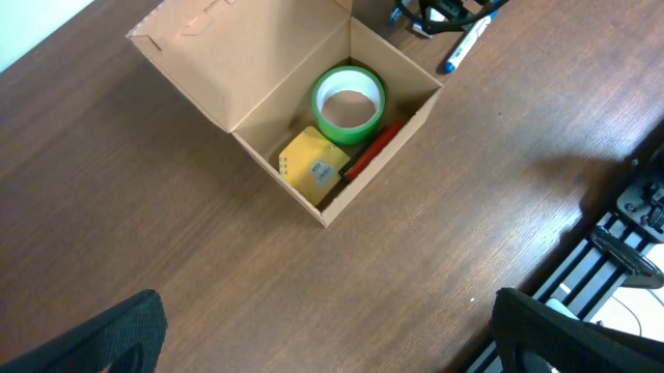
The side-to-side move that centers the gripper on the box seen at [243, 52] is 10.0 cm left.
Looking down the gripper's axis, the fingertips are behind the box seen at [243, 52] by 33.3 cm.
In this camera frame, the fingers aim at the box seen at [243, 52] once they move up.
